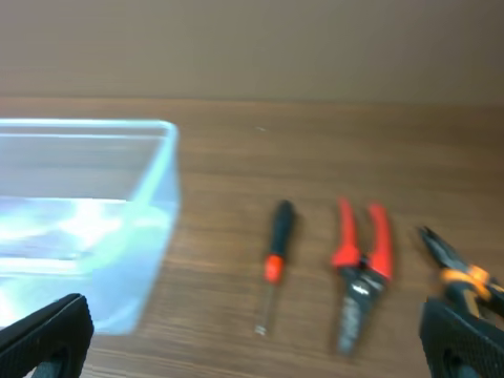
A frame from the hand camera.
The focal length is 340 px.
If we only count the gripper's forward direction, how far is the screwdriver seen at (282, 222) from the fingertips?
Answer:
The screwdriver is 23.1cm ahead.
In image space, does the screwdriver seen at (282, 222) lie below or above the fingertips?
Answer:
In the picture, the screwdriver seen at (282, 222) is above the fingertips.
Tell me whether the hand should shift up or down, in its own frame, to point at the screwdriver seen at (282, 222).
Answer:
The gripper should go down.
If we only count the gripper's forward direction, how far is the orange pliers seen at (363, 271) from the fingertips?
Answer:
The orange pliers seen at (363, 271) are 17.1cm ahead.
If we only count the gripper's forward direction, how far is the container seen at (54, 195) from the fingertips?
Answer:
The container is 28.9cm ahead.
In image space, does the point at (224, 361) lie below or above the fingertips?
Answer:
In the shot, the point at (224, 361) is below the fingertips.
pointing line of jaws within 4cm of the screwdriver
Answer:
no
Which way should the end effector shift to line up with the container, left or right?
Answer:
Pretty sure it's left.
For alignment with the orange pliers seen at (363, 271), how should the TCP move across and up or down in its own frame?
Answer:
It's 9.3cm to the right and 12.0cm down.
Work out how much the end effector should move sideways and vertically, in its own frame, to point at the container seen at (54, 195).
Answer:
The gripper should go 24.4cm to the left and 10.5cm down.
